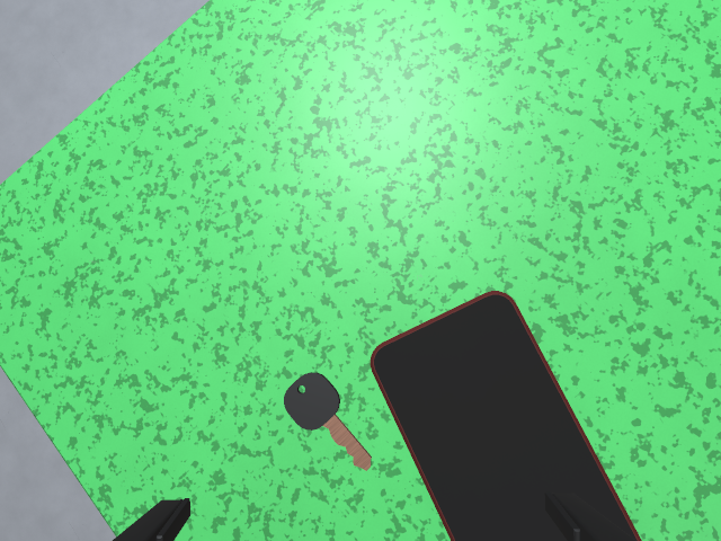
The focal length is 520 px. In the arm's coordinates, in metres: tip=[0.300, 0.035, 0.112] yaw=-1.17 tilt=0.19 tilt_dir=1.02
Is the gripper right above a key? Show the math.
Key: pixel (322, 413)
Where the gripper would land: (389, 440)
Offset right in the picture ≈ -0.031 m
Offset up in the picture ≈ 0.013 m
Picture right, in the arm's axes = (cos(yaw), sin(yaw)) = (cos(-1.17), sin(-1.17)) = (0.390, -0.921)
Picture up, in the arm's axes = (-sin(yaw), cos(yaw)) = (0.921, 0.390)
Move = offset right × picture right + offset up × picture up = -0.031 × (0.390, -0.921) + 0.013 × (0.921, 0.390) = (0.000, 0.034) m
Goal = tip + move = (0.300, 0.035) + (0.000, 0.034) = (0.300, 0.069) m
Length of the move = √(0.000² + 0.034²) = 0.034 m
Lined up (within 0.02 m)? 0.034 ≥ 0.02, so no
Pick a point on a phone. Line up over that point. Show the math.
Phone: pixel (490, 424)
Where the gripper would land: (389, 440)
Offset right in the picture ≈ 0.046 m
Offset up in the picture ≈ 0.009 m
Picture right, in the arm's axes = (cos(yaw), sin(yaw)) = (cos(-1.17), sin(-1.17)) = (0.390, -0.921)
Picture up, in the arm's axes = (-sin(yaw), cos(yaw)) = (0.921, 0.390)
Move = offset right × picture right + offset up × picture up = 0.046 × (0.390, -0.921) + 0.009 × (0.921, 0.390) = (0.026, -0.039) m
Goal = tip + move = (0.300, 0.035) + (0.026, -0.039) = (0.326, -0.004) m
Length of the move = √(0.026² + (-0.039)²) = 0.047 m
Lined up before moving (within 0.02 m)? 0.047 ≥ 0.02, so no
